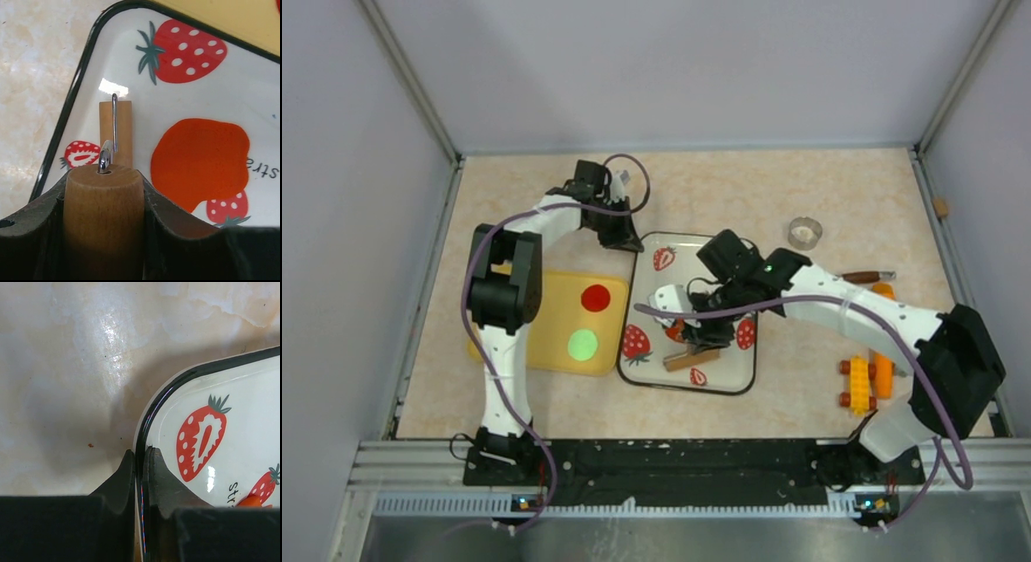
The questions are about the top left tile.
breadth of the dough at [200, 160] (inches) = 4.0
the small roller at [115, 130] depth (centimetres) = 24.0
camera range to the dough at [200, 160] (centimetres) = 26.2
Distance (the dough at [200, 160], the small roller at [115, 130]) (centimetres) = 9.6
